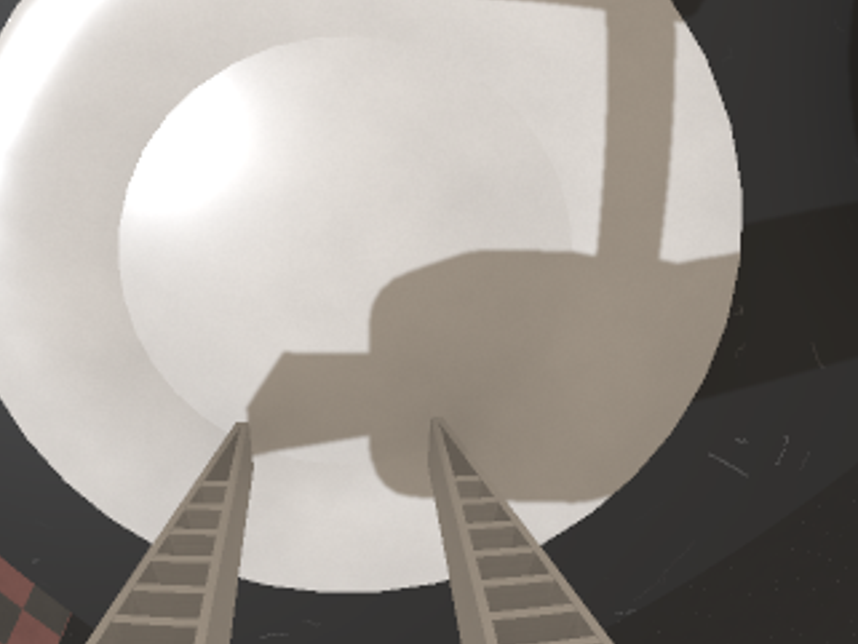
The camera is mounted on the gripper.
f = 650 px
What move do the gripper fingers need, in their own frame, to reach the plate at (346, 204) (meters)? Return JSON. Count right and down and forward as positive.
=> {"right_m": 0.002, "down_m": -0.061, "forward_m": 0.005}
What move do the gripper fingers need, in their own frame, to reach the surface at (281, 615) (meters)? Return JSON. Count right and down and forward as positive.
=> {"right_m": -0.021, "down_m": 0.081, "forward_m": 0.010}
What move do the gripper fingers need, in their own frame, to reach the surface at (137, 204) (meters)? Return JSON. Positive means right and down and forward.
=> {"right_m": -0.046, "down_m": -0.062, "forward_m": 0.006}
